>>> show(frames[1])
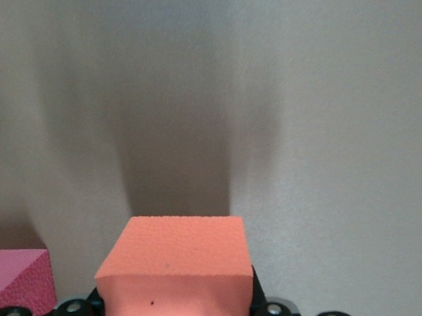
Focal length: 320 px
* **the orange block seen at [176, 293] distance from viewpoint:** 11.1 centimetres.
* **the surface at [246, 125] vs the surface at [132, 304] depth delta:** 8.4 centimetres.
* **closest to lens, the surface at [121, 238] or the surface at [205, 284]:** The surface at [205, 284].
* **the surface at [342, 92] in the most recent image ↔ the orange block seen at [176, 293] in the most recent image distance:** 14.8 centimetres.
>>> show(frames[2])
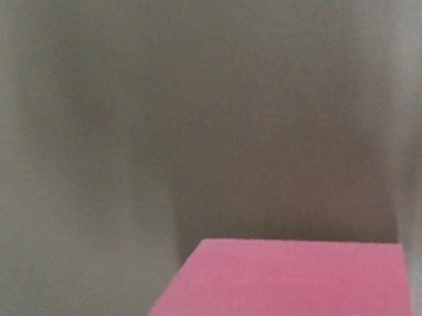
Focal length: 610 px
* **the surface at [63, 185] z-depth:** 21.2 centimetres.
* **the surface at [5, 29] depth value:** 20.9 centimetres.
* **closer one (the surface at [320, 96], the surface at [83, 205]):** The surface at [320, 96].
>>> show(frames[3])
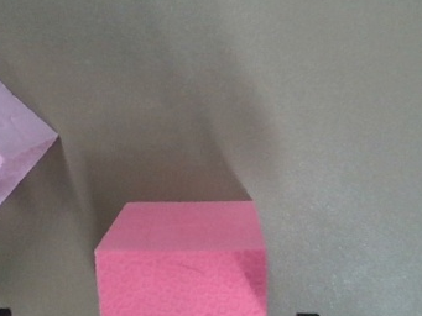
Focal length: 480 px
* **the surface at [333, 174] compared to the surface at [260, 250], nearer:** The surface at [260, 250].
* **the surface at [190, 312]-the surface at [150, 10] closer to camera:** The surface at [190, 312].
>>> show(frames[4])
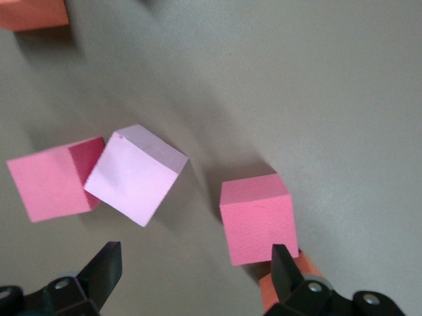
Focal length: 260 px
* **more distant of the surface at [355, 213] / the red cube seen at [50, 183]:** The surface at [355, 213].
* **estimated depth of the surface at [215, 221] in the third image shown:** 19.5 centimetres.
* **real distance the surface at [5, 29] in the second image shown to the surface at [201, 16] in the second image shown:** 6.6 centimetres.
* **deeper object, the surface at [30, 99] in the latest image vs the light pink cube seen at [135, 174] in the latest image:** The surface at [30, 99] in the latest image.
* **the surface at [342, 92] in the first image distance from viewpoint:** 19.1 centimetres.
